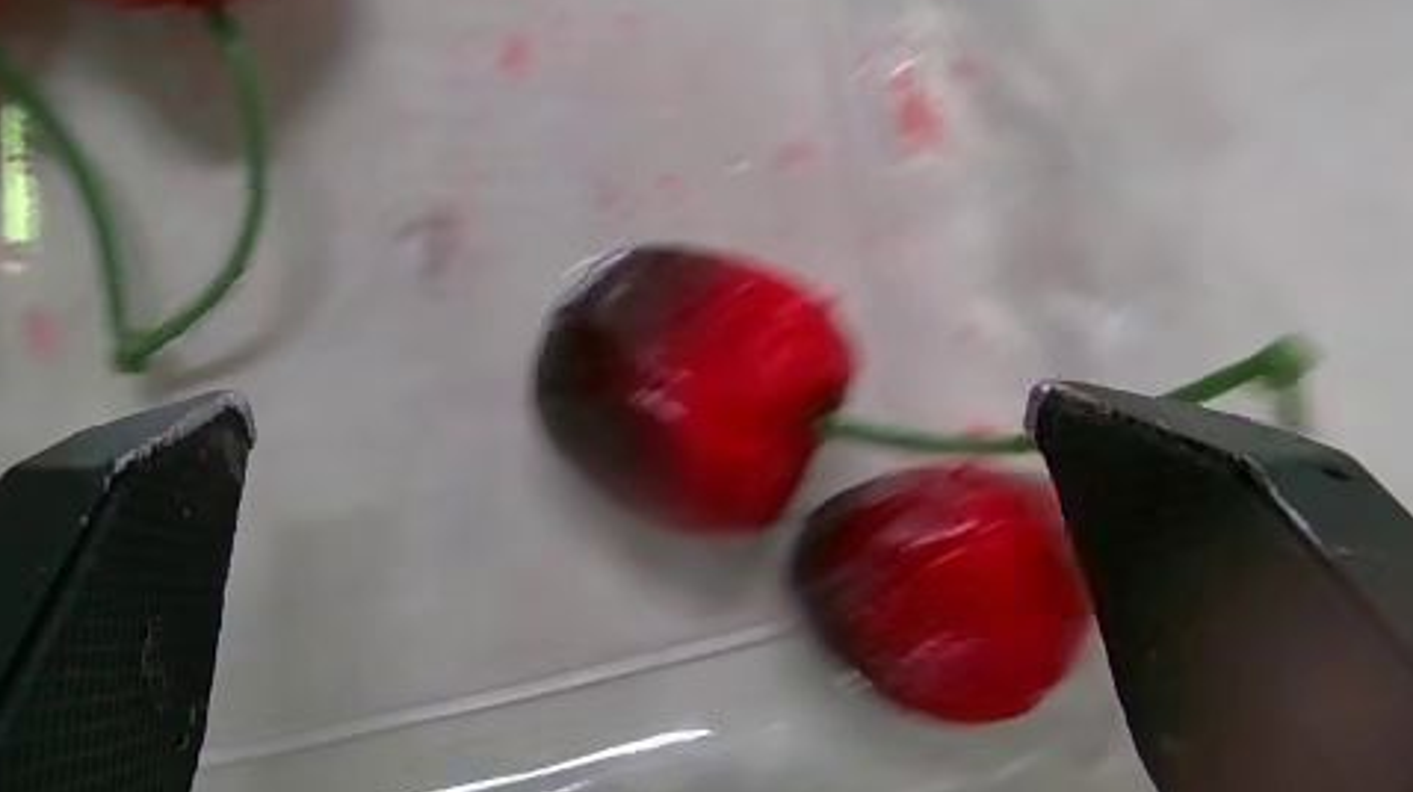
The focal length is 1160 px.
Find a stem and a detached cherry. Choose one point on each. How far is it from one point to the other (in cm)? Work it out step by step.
Stem: pixel (137, 347), depth ≈ 12.7 cm
Detached cherry: pixel (938, 580), depth ≈ 11.7 cm
Offset in the image plane ≈ 8.8 cm
Depth offset = 12.7 − 11.7 = 1.0 cm
Total distance = √(offset in the image plane² + depth offset²) = √(8.8² + 1.0²) = 8.9 cm
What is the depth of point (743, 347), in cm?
11.3
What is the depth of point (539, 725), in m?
0.131
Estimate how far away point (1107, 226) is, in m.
0.132
